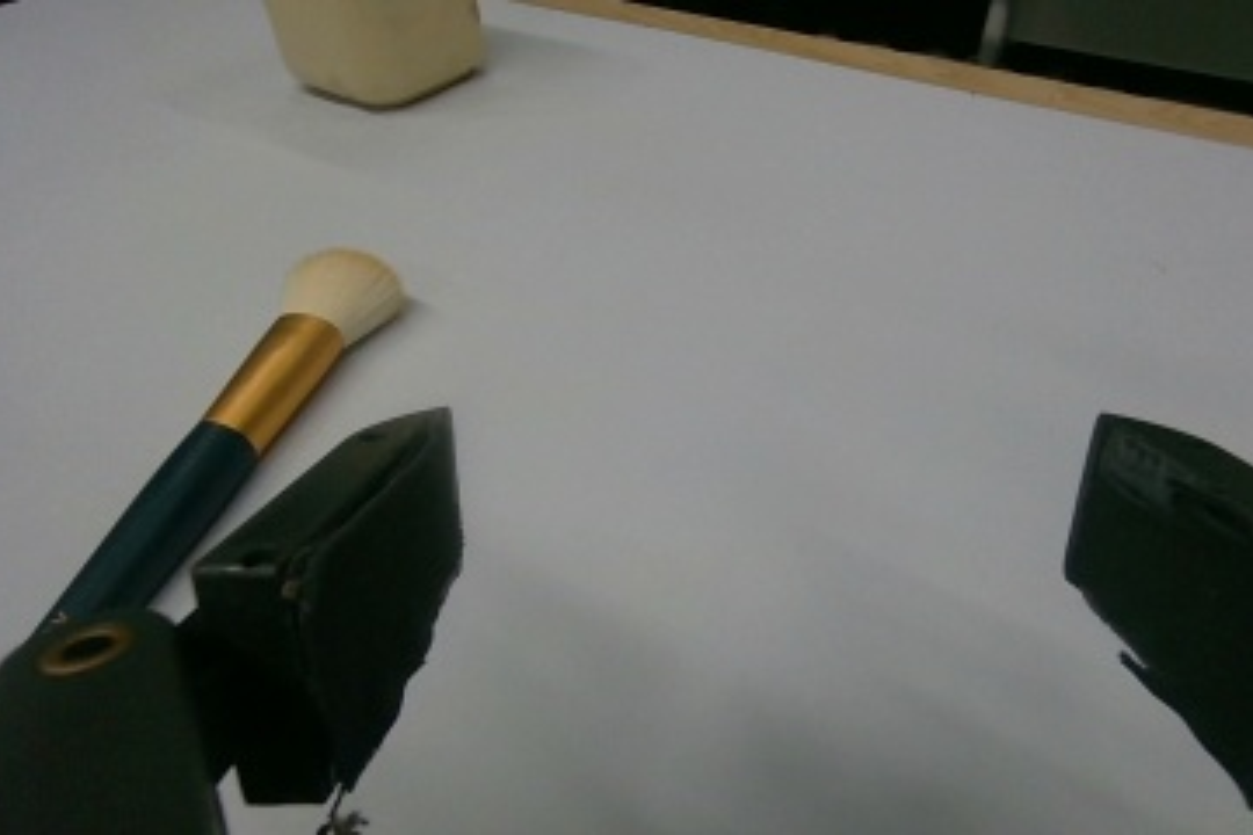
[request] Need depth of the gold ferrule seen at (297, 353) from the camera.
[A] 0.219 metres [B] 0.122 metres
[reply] A
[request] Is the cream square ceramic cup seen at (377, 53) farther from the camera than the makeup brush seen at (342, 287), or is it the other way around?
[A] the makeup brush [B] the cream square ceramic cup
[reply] B
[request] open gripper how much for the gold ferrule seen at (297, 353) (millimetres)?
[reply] 20 millimetres.
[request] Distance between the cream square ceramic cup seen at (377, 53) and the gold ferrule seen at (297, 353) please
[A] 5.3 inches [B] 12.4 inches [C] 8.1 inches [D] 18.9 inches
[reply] C
